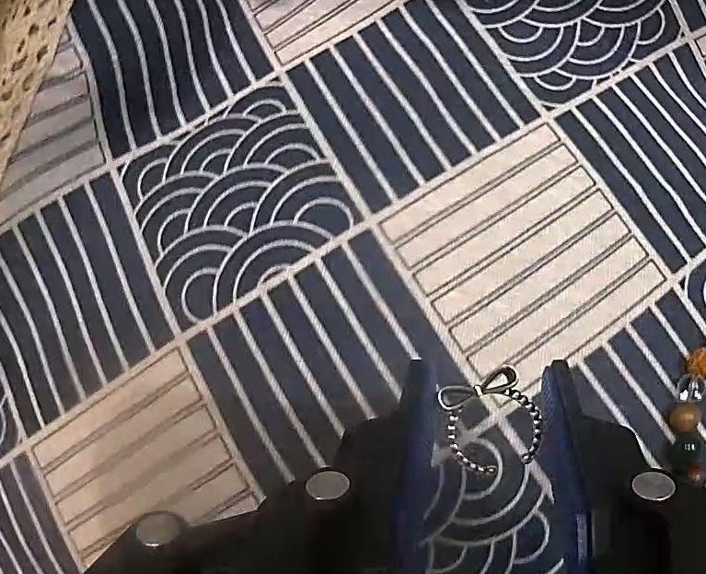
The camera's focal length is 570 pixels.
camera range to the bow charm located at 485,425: 0.169 m
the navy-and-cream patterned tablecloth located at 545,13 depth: 0.197 m
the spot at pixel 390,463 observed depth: 0.084 m
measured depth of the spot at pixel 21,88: 0.161 m
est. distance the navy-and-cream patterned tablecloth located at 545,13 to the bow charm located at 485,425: 0.159 m
